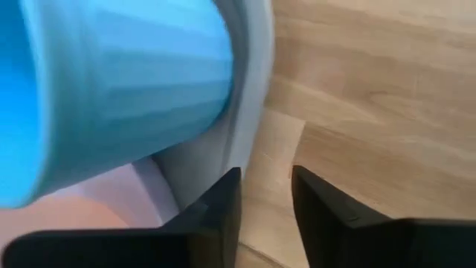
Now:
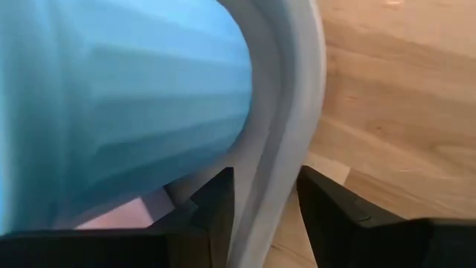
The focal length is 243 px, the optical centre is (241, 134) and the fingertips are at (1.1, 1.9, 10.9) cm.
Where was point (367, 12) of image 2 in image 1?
out of view
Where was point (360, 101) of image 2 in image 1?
[309, 62]
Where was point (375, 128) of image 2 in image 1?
[322, 85]
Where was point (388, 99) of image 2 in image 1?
[331, 58]
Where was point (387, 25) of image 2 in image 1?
out of view
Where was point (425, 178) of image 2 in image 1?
[363, 124]
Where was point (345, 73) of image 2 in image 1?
[295, 38]
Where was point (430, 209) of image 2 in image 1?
[369, 151]
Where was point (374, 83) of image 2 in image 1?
[319, 46]
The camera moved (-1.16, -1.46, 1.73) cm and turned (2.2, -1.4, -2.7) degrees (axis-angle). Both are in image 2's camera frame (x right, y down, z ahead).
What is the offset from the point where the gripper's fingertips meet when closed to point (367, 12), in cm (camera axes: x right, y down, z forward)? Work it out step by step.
Same point in image 1: out of view, so can't triangulate
Depth ≈ 9.2 cm
Right of the camera = (x − centre x) × depth / focal length = (367 − 241) × 9.2 / 243 = 4.8 cm
Down from the camera = (y − centre y) × depth / focal length = (12 − 134) × 9.2 / 243 = -4.6 cm
Offset = (right, down, depth) − fingertips = (4.8, -4.6, 9.2) − (1.1, 1.9, 10.9) = (3.7, -6.5, -1.7) cm
If I closed now, would that point be between the fingertips? no
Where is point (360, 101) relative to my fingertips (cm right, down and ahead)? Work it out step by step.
Same point in image 1: (309, 62)
Lens distortion: small
Corrected for the turn = (309, 62) rotated by (-2.2, 1.4, 2.7) degrees = (318, 75)
Shift in x = 318 − 360 = -42 px
Pixels from centre = 318 − 241 = 77 px
Depth = (focal length × move right − pixels from centre × move ahead) / shift = (243 × (-1.16) − 77 × 1.73) / (-42) = (-281.88 − 133.21) / (-42) = -415.09 / (-42) = 9.9 cm
Right of the camera = (x − centre x) × depth / focal length = (360 − 241) × 9.9 / 243 = 4.8 cm
Down from the camera = (y − centre y) × depth / focal length = (101 − 134) × 9.9 / 243 = -1.3 cm
Offset = (right, down, depth) − fingertips = (4.8, -1.3, 9.9) − (1.1, 1.9, 10.9) = (3.7, -3.2, -1.0) cm
If I closed now, would that point be between the fingertips? no
